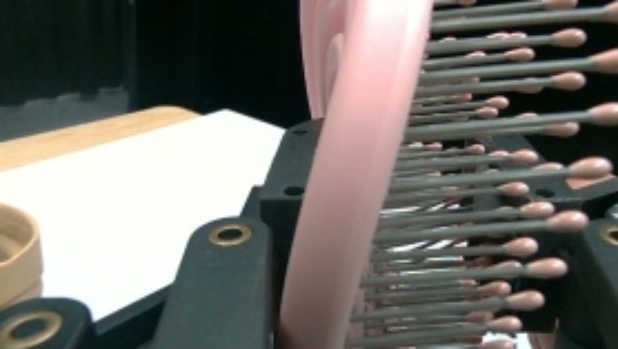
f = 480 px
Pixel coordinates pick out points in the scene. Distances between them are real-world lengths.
**Question:** Let me check the distance from pixel [130, 176] to pixel [261, 250]. Tell me briefly.
**Answer:** Roughly 15.9 inches in a straight line.

**Question:** Compared with pixel [172, 301], is pixel [194, 216] farther from the camera? (Y/N)
**Answer:** Y

**Question:** Identify the one closer to the camera: pixel [261, 250] or pixel [92, 154]. Answer in a sentence.
**Answer:** Pixel [261, 250] is nearer the lens.

**Question:** Under 2 inches from the camera, pixel [519, 214]? (Y/N)
**Answer:** N

**Question:** How distant is pixel [172, 301] from pixel [519, 214]? Tell me briefly.
**Answer:** Close to 2.2 inches.

**Question:** How far does pixel [530, 243] sit from pixel [92, 154]? Tell me briefly.
**Answer:** roughly 18.5 inches

**Question:** Range to pixel [530, 243]? Answer in a sentence.
**Answer:** The camera is 3.0 inches from pixel [530, 243].

**Question:** What's the camera's distance to pixel [130, 176]? Tell me briefly.
**Answer:** Maybe 17.7 inches.

